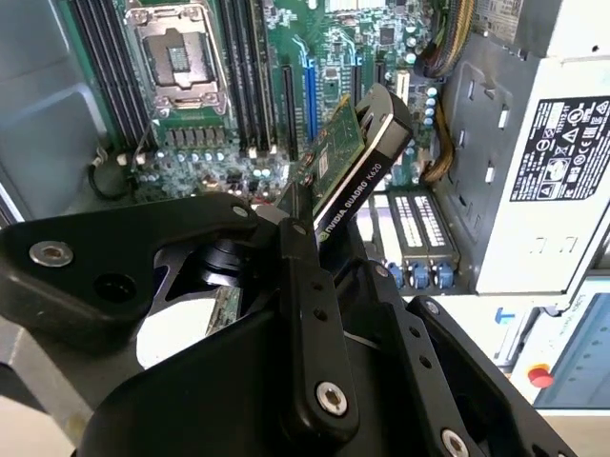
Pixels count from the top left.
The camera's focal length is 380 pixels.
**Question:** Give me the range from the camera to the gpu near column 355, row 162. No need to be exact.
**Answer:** 13 centimeters

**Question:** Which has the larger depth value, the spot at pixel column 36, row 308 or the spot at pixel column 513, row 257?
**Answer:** the spot at pixel column 513, row 257

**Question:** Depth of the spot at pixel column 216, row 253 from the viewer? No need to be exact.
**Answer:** 10 centimeters

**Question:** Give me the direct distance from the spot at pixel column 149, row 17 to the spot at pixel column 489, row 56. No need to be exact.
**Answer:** 27 centimeters

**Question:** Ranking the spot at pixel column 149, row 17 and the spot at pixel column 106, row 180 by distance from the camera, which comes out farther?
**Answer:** the spot at pixel column 106, row 180

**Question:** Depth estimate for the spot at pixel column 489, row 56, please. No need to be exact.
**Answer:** 25 centimeters

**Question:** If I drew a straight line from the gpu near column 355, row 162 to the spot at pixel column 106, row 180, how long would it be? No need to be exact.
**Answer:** 33 centimeters

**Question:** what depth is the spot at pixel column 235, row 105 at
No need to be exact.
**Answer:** 35 centimeters

